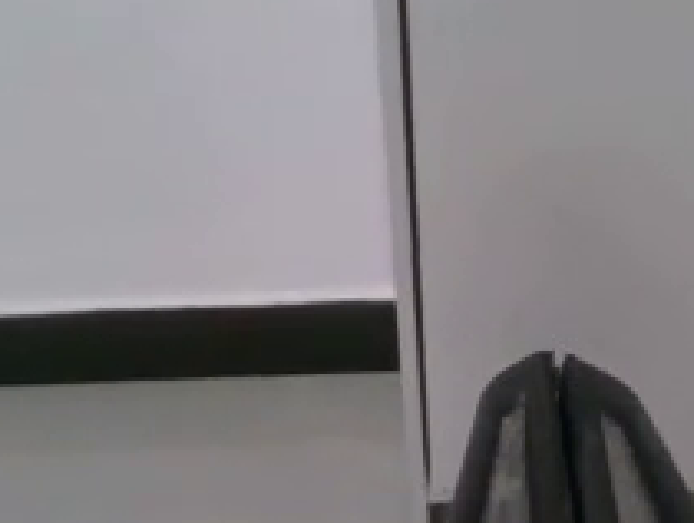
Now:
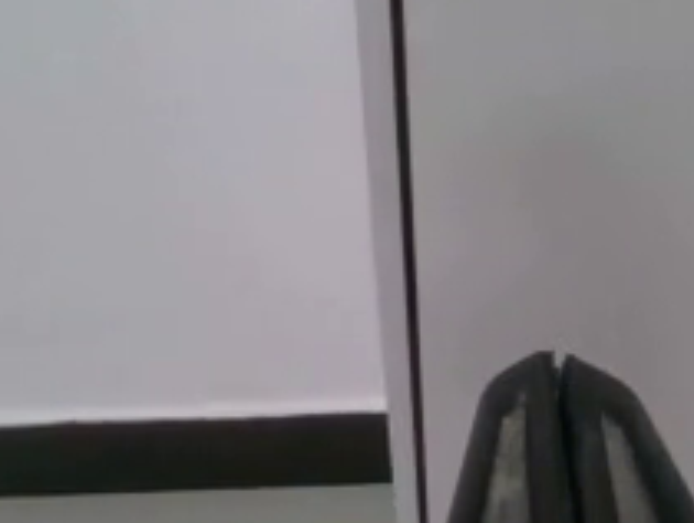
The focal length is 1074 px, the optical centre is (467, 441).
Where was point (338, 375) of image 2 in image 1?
[349, 265]
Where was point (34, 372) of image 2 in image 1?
[78, 261]
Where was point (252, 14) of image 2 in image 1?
out of view
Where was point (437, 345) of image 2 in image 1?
[435, 145]
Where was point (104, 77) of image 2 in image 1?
out of view
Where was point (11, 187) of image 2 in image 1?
[64, 86]
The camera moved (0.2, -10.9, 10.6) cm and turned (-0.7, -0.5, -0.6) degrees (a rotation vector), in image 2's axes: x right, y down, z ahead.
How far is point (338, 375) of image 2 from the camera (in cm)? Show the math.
Same point in image 1: (349, 265)
Lens distortion: small
Corrected for the turn = (349, 265) rotated by (0.7, 0.5, 0.6) degrees = (360, 250)
Parallax in y = 250 - 375 = -125 px
Pixels from centre = 250 - 441 = -191 px
Depth = (focal length * move down - pixels from centre * move ahead) / parallax = (1074 * (-10.9) - (-191) * 10.6) / (-125) = (-11706.6 - (-2024.6)) / (-125) = -9682 / (-125) = 77.5 cm
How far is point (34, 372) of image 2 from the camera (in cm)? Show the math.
Same point in image 1: (78, 261)
Lens distortion: small
Corrected for the turn = (78, 261) rotated by (0.7, 0.5, 0.6) degrees = (90, 244)
Parallax in y = 244 - 372 = -128 px
Pixels from centre = 244 - 441 = -197 px
Depth = (focal length * move down - pixels from centre * move ahead) / parallax = (1074 * (-10.9) - (-197) * 10.6) / (-128) = (-11706.6 - (-2088.2)) / (-128) = -9618.4 / (-128) = 75.1 cm
